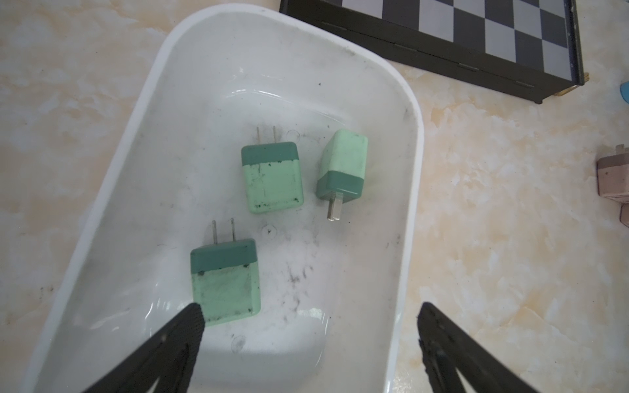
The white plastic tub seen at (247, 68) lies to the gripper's left.
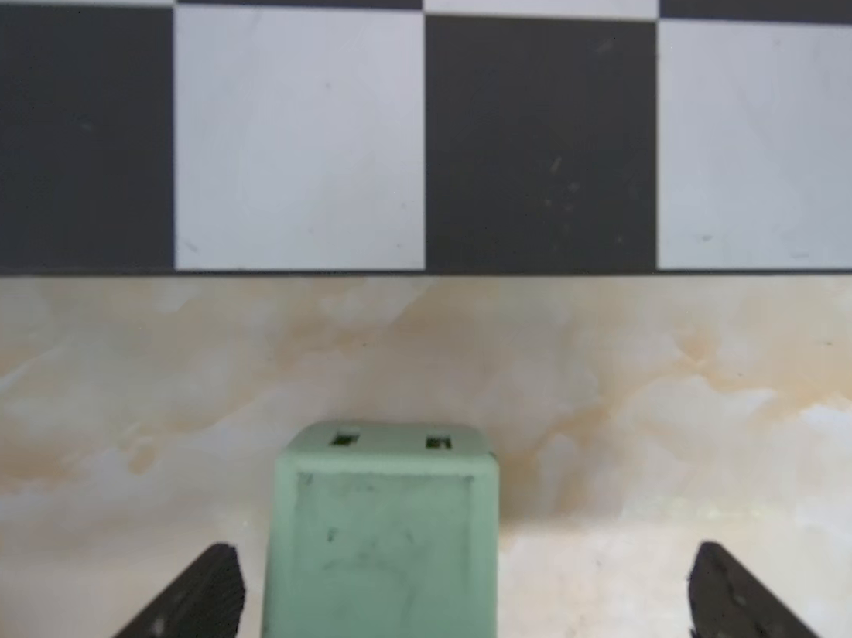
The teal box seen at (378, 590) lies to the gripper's left.
